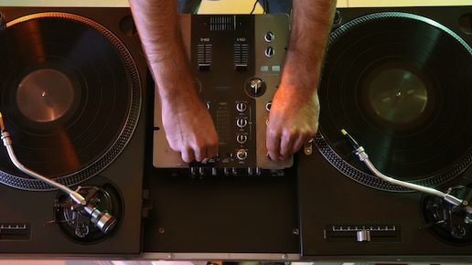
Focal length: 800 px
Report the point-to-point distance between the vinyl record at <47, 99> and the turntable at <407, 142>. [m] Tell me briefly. Estimated: 0.62 meters.
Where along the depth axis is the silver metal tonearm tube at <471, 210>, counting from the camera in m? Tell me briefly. The silver metal tonearm tube at <471, 210> sits about 1.29 meters away.
